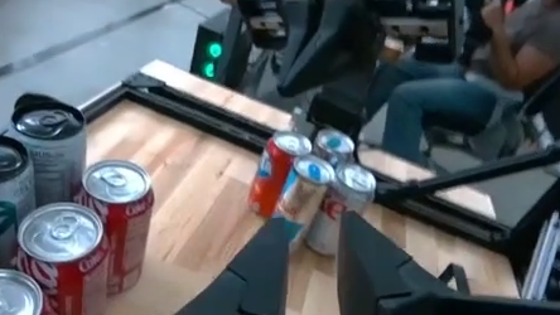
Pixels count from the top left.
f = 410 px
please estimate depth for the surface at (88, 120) 65.2 centimetres
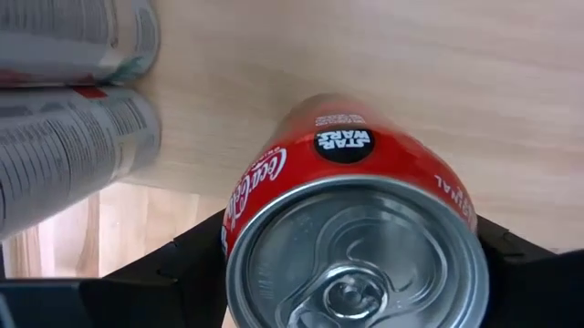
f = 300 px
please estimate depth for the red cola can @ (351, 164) 6.4 centimetres
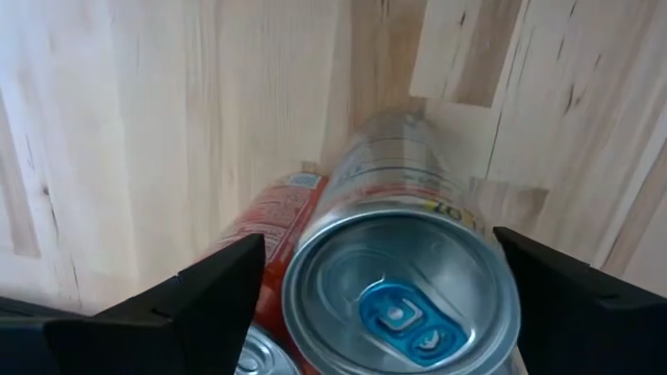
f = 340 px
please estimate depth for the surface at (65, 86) 21.5 centimetres
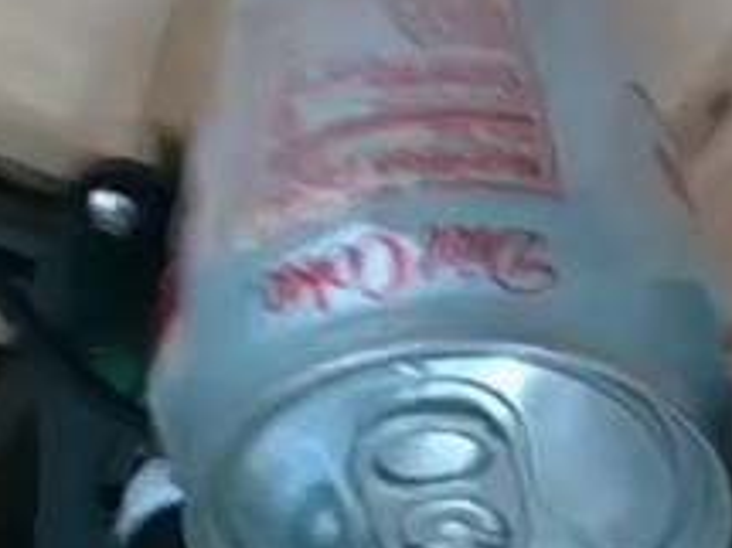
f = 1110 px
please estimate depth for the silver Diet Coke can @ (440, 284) 10.1 centimetres
